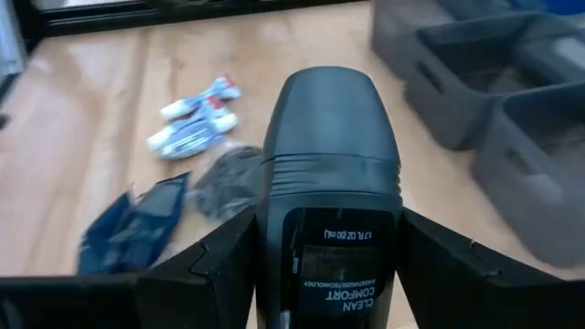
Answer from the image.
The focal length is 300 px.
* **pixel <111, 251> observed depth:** 0.234 metres.
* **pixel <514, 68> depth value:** 0.402 metres.
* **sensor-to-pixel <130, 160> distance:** 0.324 metres.
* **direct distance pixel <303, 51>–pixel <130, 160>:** 0.295 metres.
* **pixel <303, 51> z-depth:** 0.462 metres.
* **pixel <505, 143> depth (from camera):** 0.246 metres.
